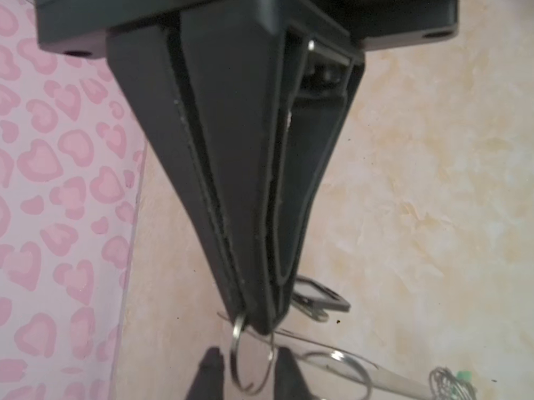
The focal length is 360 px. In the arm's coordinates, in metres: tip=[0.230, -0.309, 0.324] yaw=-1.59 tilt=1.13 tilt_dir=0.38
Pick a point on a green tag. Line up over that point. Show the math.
Green tag: pixel (463, 376)
Going straight down, the gripper lands at: (472, 375)
Gap right in the picture ≈ -0.007 m
Gap up in the picture ≈ -0.001 m
Picture right, in the arm's axes = (cos(yaw), sin(yaw)) = (cos(-1.59), sin(-1.59)) = (-0.019, -1.000)
Picture up, in the arm's axes = (-sin(yaw), cos(yaw)) = (1.000, -0.019)
Move = gap right × picture right + gap up × picture up = -0.007 × (-0.019, -1.000) + (-0.001) × (1.000, -0.019) = (-0.001, 0.007) m
Goal = tip + move = (0.230, -0.309) + (-0.001, 0.007) = (0.229, -0.302) m
Length of the move = √((-0.001)² + 0.007²) = 0.007 m
Lined up already (within 0.02 m)? 0.007 < 0.02, so yes
